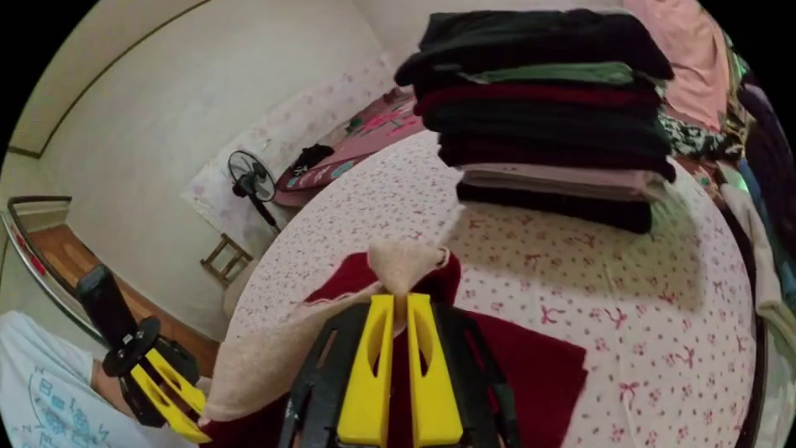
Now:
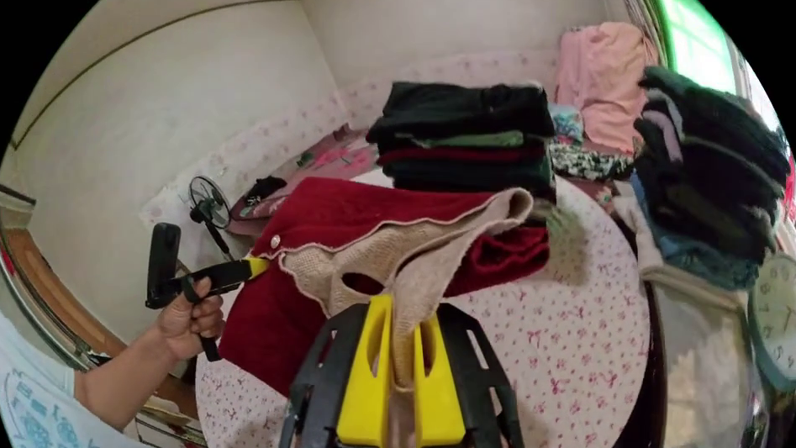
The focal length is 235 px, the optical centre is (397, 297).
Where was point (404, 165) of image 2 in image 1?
[452, 110]
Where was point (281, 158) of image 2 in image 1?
[328, 125]
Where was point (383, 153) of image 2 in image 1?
[421, 97]
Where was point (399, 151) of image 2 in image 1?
[443, 92]
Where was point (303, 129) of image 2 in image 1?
[349, 95]
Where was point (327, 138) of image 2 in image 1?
[377, 102]
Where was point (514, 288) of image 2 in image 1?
[608, 303]
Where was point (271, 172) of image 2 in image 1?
[318, 140]
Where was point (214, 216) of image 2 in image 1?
[258, 189]
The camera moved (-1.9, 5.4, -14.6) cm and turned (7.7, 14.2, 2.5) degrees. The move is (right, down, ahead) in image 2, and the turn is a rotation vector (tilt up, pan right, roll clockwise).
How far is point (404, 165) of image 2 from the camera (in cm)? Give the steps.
Match in image 1: (452, 110)
Lens distortion: too large to triangulate
Depth by eye: about 47.2 cm
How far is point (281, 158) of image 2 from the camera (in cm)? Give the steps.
Match in image 1: (328, 125)
Lens distortion: too large to triangulate
Depth by eye: about 204.8 cm
